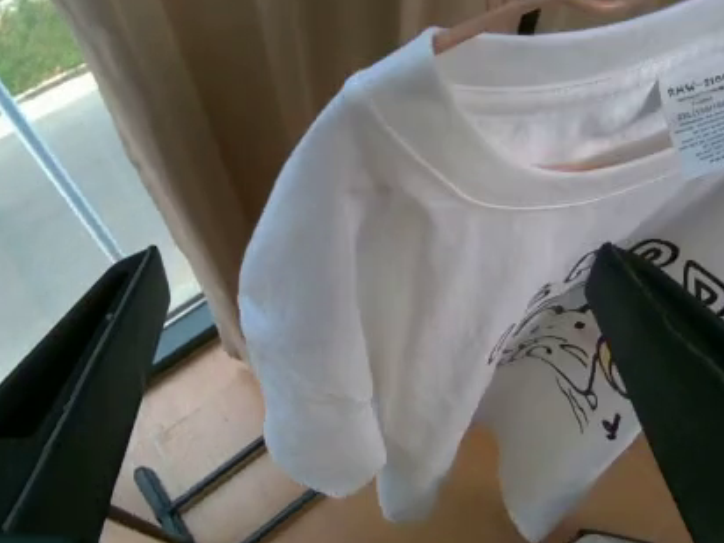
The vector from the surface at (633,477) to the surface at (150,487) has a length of 41 inches.
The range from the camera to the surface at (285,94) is 32 inches.
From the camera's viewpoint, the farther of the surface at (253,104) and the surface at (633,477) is the surface at (633,477).
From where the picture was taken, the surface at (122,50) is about 23 inches away.
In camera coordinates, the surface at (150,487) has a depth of 48 inches.
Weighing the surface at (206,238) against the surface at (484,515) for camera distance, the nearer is the surface at (206,238).
